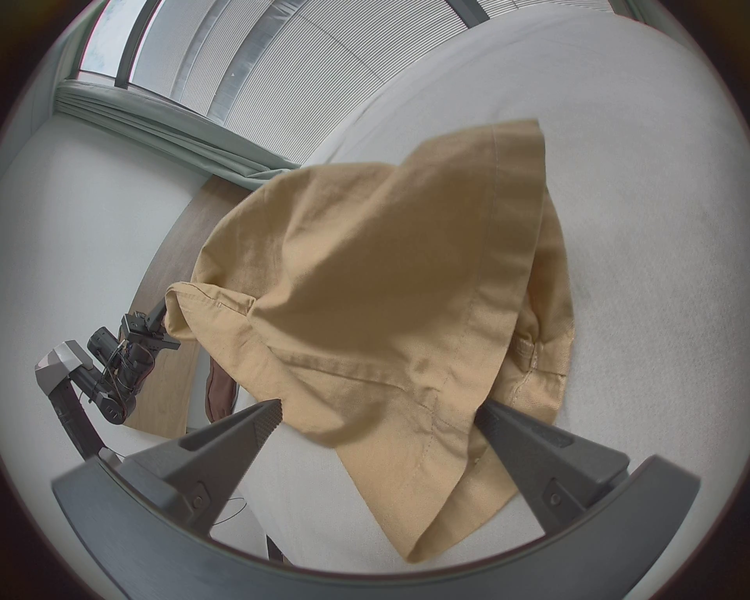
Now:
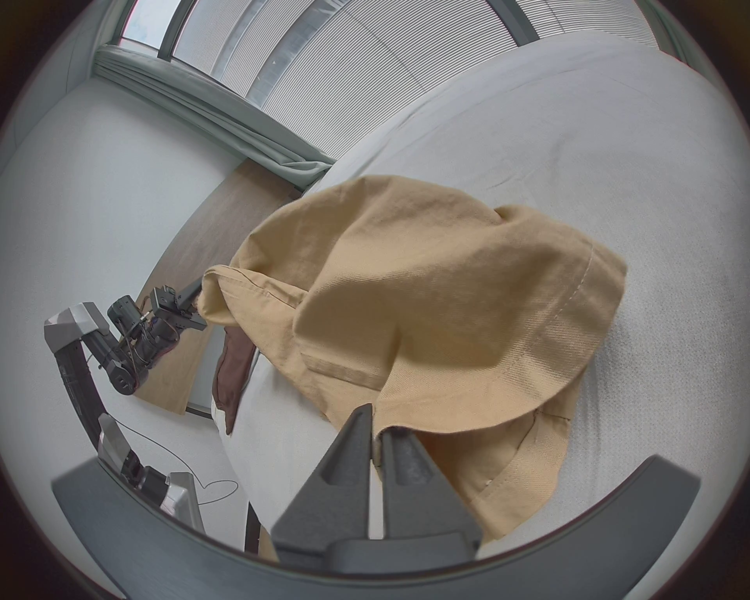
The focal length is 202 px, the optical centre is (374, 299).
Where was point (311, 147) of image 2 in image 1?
[276, 156]
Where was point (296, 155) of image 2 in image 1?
[261, 166]
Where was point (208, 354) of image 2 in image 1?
[199, 377]
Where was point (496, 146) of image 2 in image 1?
[438, 125]
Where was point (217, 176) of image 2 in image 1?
[184, 197]
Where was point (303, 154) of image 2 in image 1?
[267, 164]
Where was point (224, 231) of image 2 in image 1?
[198, 252]
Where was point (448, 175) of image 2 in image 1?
[393, 163]
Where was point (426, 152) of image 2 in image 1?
[375, 144]
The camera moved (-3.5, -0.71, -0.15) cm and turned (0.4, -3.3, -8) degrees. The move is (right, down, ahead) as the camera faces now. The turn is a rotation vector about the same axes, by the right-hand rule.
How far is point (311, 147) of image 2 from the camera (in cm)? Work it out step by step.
In image 1: (276, 156)
Lens distortion: too large to triangulate
Depth ≈ 100.9 cm
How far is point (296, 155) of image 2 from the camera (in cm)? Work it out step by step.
In image 1: (261, 166)
Lens distortion: too large to triangulate
Depth ≈ 103.0 cm
